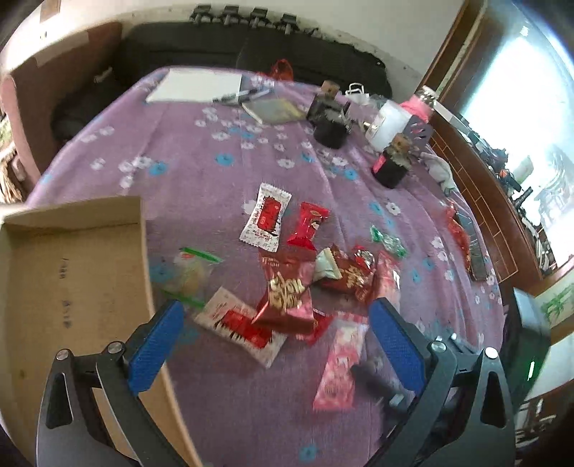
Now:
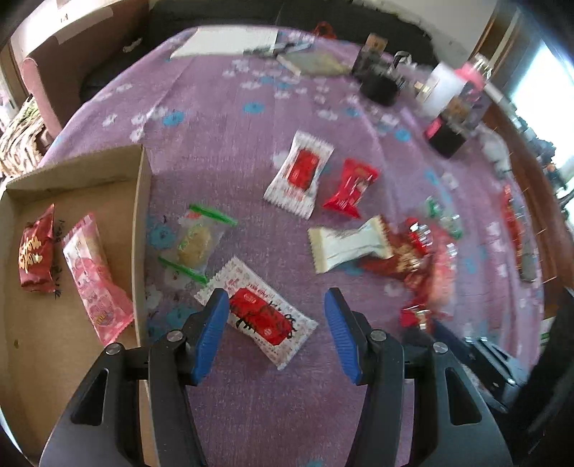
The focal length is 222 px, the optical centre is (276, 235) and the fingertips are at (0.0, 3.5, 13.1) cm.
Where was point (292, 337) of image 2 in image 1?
[273, 342]
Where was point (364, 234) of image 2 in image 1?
[319, 262]
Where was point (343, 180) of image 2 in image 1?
[300, 221]
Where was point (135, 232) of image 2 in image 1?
[147, 271]
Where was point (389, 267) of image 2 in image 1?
[341, 285]
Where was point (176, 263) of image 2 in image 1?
[178, 294]
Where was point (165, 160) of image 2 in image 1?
[156, 208]
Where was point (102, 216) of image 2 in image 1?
[106, 255]
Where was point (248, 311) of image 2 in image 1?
[237, 326]
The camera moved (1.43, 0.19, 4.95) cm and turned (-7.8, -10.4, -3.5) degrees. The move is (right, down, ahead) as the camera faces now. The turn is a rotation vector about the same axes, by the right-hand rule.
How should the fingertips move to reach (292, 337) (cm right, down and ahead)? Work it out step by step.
Match in image 1: (273, 342)
Lens distortion: too large to triangulate
Estimated depth ≈ 12.6 cm
Right of the camera ≈ 1.0 cm
Down from the camera ≈ 6.3 cm
From the fingertips = (right, down, depth) - fingertips = (1.0, 6.3, 12.6) - (0.0, 3.5, 13.1) = (1.0, 2.8, -0.5) cm
If I closed now, would that point be between the fingertips? no
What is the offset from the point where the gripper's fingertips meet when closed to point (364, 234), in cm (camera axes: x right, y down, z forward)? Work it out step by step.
Match in image 1: (319, 262)
Lens distortion: small
With the camera's turn undone = (319, 262) rotated by (7.8, 10.4, 3.5) degrees = (361, 236)
Disparity in x = 361 - 364 = -3 px, too small to triangulate
Estimated depth ≈ 14.9 cm
Right of the camera ≈ 6.3 cm
Down from the camera ≈ -0.1 cm
From the fingertips = (right, down, depth) - fingertips = (6.3, -0.1, 14.9) - (0.0, 3.5, 13.1) = (6.3, -3.6, 1.8) cm
If I closed now, would that point be between the fingertips? no
